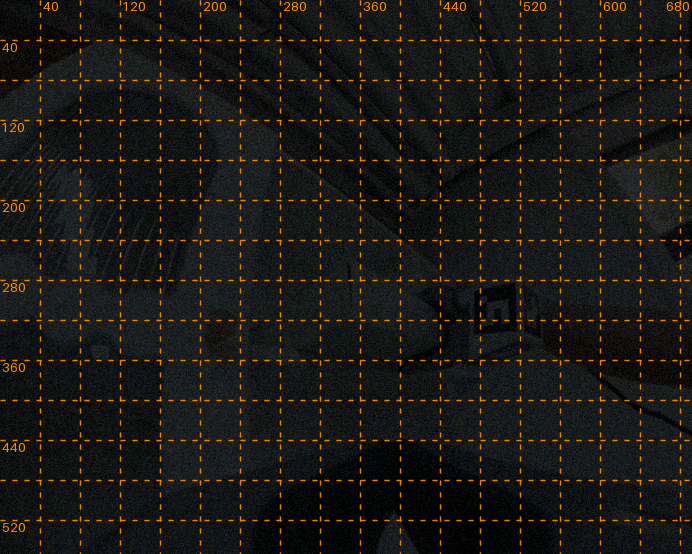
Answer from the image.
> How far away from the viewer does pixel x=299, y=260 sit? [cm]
58.9 centimeters
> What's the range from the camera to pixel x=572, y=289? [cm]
73.0 centimeters
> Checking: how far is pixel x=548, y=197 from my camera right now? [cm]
93.0 centimeters
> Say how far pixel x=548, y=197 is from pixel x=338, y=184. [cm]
101.5 centimeters
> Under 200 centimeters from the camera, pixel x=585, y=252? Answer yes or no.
yes
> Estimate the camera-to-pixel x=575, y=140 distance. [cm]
88.7 centimeters
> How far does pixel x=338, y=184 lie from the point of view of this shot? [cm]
121.0 centimeters
